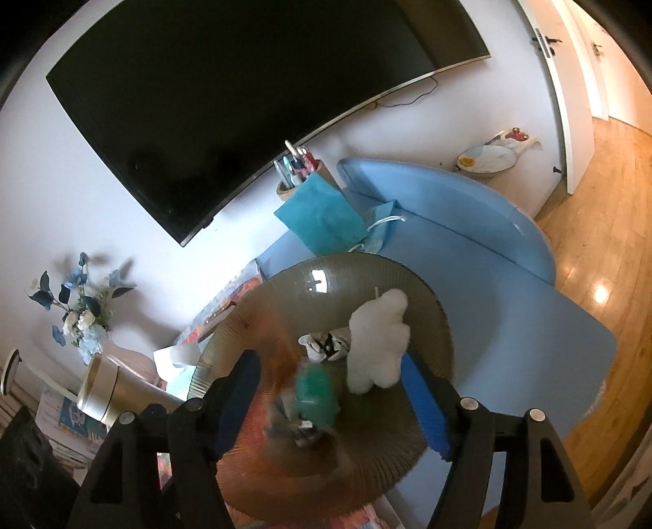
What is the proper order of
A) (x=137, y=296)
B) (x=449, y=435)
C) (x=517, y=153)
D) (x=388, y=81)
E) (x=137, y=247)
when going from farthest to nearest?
(x=517, y=153) → (x=137, y=296) → (x=137, y=247) → (x=388, y=81) → (x=449, y=435)

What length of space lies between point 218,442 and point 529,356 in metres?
0.256

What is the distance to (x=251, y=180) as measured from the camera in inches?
14.99

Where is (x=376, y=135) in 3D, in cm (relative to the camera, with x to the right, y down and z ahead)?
(10.7, -34.9, 49.1)

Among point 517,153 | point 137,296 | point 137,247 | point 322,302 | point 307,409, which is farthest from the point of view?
point 517,153

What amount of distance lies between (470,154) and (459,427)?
79.8cm

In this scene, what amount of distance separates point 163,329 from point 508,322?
2.320ft

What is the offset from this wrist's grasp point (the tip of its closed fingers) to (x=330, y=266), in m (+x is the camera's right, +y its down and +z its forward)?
(0.000, -0.060, 0.153)

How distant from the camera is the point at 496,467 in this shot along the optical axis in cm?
13.7

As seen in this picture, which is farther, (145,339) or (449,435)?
(145,339)

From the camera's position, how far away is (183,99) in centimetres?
24.8

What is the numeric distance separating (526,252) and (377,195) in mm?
288

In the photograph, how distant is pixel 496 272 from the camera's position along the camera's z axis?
0.241 m

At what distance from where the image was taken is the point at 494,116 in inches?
22.60

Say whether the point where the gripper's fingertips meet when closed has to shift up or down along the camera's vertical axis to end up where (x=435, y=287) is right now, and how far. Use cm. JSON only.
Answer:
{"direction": "up", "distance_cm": 3.6}

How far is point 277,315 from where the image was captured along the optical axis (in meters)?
0.307

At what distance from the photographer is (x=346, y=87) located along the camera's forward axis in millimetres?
341

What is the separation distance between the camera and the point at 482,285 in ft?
0.797

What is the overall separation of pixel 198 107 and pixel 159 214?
0.189m

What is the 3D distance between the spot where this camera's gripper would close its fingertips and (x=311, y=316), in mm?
166

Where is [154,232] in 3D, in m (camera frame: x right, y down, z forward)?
(-0.367, -0.115, 0.425)

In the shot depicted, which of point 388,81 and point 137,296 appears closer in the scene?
point 388,81

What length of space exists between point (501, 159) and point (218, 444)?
0.831 metres

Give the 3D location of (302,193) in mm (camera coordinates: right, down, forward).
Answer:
(-40, -142, 356)

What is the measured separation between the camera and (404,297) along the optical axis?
0.220m

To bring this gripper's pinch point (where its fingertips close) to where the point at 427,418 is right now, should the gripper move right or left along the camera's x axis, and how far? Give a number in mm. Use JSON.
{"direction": "right", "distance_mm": 34}

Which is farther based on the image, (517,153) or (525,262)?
(517,153)
